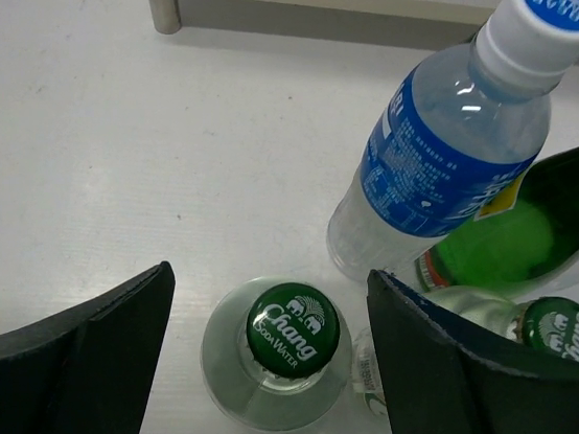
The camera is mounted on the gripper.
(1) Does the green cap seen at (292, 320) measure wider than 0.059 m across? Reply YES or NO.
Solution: NO.
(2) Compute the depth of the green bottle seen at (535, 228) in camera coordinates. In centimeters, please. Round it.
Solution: 20 cm, roughly.
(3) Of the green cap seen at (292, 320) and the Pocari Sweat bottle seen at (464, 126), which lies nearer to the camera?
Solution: The green cap is closer to the camera.
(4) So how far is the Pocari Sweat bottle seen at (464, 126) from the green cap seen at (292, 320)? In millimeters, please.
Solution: I'd say 97 mm.
